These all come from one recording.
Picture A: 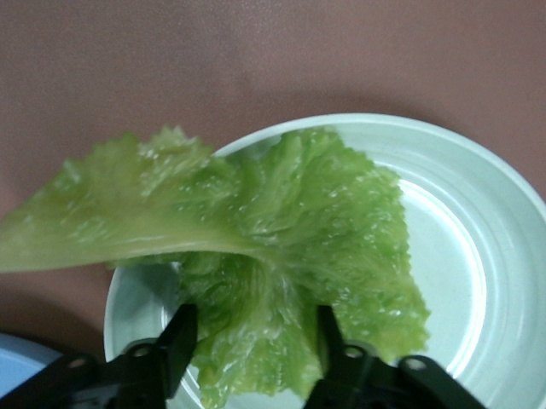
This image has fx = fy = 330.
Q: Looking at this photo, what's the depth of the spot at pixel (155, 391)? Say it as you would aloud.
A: eighty-seven millimetres
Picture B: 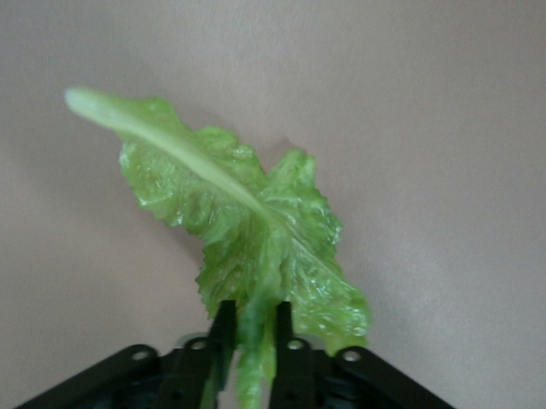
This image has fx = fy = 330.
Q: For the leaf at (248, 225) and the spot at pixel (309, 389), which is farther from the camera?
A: the leaf at (248, 225)
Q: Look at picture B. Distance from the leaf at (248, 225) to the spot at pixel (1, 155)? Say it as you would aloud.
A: one hundred fifty-two millimetres
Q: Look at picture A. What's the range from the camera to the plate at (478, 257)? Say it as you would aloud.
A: one hundred forty-nine millimetres
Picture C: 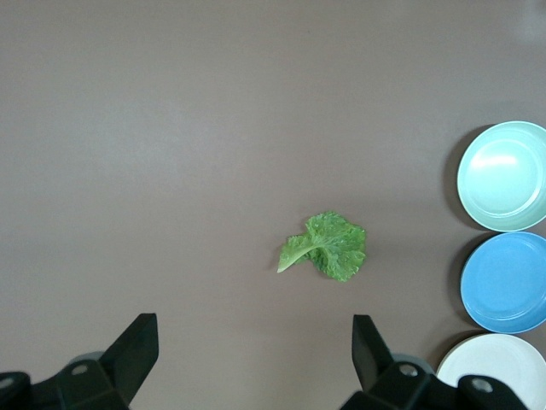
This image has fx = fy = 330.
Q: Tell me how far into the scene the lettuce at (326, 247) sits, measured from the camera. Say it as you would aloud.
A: five hundred ninety-eight millimetres
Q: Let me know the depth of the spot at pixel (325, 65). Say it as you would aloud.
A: five hundred eighty-five millimetres
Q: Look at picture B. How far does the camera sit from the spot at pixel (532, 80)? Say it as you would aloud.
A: one hundred seventy-nine millimetres
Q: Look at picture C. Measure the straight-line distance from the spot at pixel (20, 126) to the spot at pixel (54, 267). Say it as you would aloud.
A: two hundred sixty-three millimetres
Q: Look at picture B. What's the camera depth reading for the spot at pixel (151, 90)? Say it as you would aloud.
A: one hundred seventy-nine millimetres
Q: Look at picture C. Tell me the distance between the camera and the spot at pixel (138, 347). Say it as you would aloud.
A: one hundred thirty millimetres
